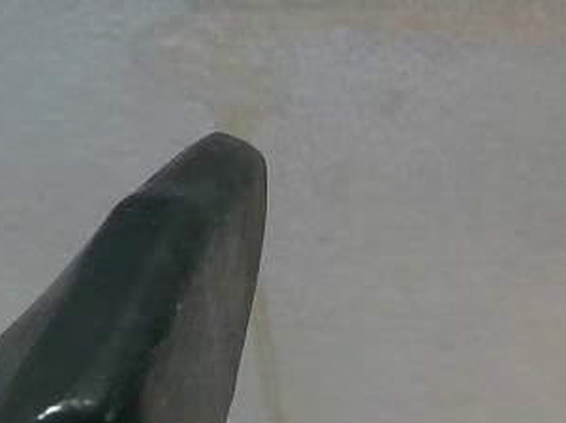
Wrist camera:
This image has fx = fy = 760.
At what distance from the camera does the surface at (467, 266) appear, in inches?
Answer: 11.6in
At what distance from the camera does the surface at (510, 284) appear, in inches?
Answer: 11.6in
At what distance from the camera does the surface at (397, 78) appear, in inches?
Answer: 10.2in
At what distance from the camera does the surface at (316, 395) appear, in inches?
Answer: 13.8in
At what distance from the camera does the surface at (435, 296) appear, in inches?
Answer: 12.0in
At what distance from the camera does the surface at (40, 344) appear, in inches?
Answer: 2.6in
